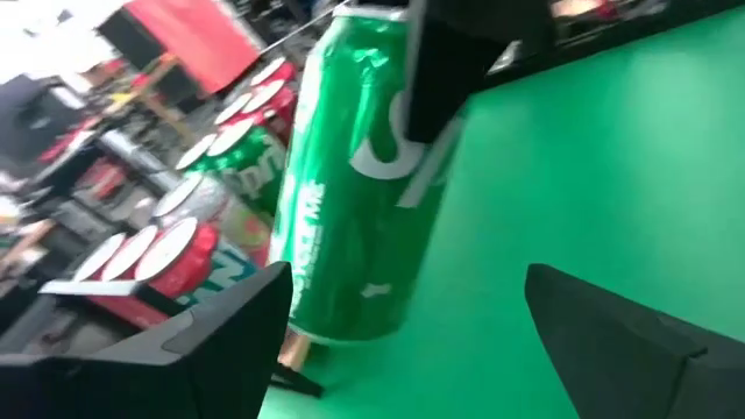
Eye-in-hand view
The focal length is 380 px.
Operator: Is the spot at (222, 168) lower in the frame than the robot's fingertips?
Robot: no
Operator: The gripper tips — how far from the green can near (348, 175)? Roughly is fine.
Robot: approx. 4 centimeters
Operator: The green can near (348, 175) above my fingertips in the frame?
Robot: yes
